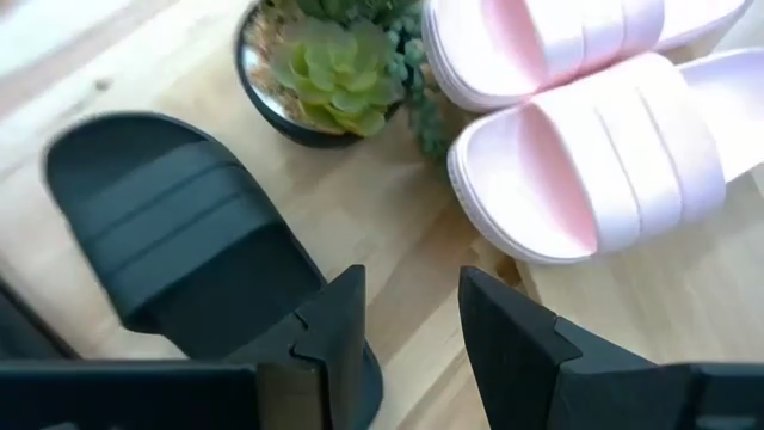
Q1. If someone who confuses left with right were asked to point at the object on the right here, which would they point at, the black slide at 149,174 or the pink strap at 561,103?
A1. The black slide.

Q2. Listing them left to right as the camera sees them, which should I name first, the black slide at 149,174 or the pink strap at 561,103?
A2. The black slide.

